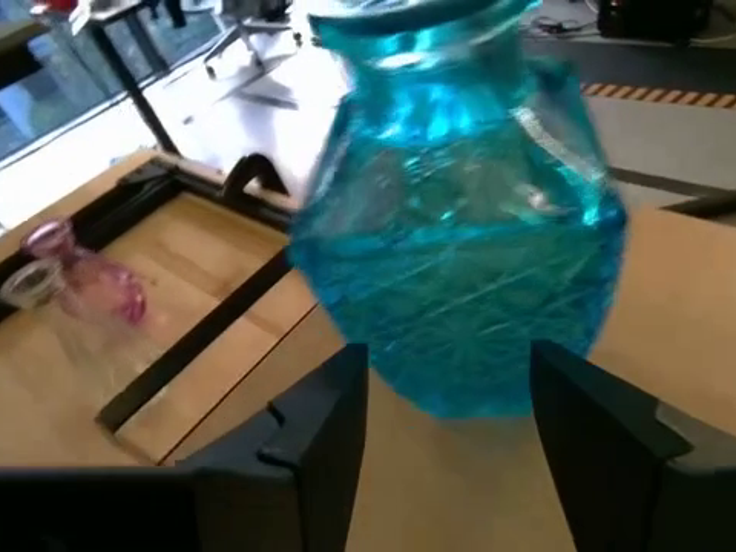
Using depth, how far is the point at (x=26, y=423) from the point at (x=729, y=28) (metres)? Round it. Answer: About 2.93 metres.
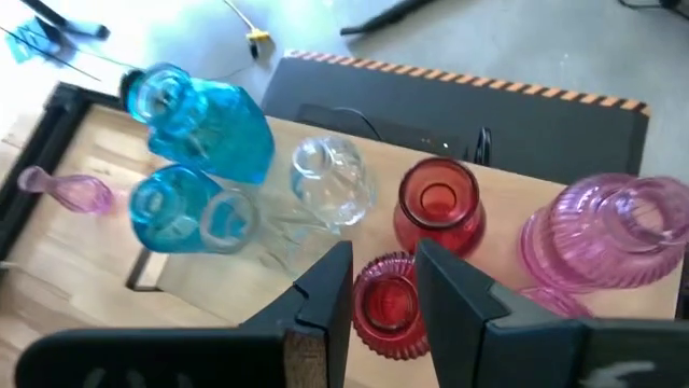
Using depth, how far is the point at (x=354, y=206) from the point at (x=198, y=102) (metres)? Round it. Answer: About 0.14 metres.
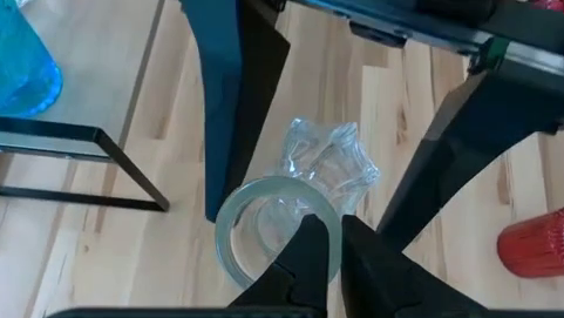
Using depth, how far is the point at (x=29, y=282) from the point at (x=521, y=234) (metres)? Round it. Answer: About 0.49 metres.
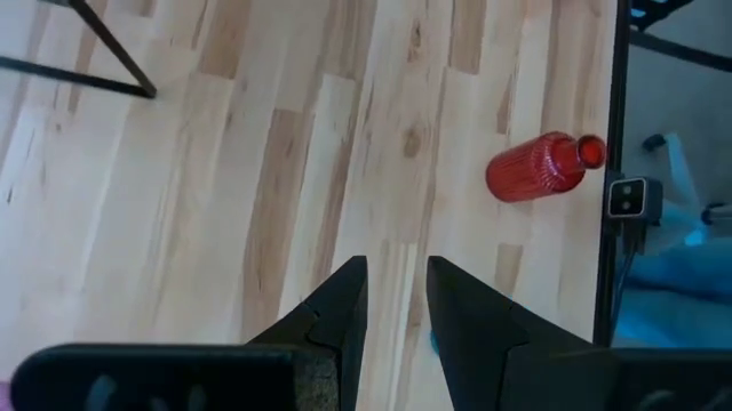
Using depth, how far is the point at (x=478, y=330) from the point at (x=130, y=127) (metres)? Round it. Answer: About 0.39 metres.
